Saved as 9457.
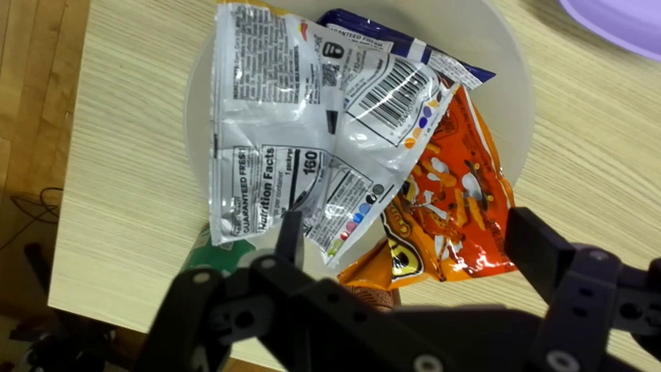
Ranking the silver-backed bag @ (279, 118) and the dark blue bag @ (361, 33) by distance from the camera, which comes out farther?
dark blue bag
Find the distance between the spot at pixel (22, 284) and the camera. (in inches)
56
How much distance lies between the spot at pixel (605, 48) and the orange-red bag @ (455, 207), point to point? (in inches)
7
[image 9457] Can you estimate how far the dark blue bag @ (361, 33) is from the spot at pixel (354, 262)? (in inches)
6
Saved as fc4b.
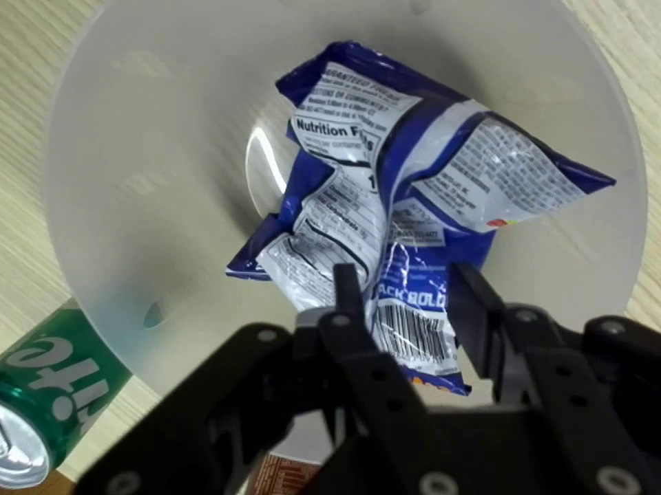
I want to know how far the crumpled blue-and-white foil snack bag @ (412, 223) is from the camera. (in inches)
8
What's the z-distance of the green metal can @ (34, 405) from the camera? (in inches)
8
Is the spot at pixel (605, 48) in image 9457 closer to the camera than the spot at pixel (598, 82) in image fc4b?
no
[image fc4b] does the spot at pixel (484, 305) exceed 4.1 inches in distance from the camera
yes
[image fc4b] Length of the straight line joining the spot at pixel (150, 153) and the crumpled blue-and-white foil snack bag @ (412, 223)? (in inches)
5
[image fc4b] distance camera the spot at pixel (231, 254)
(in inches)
11
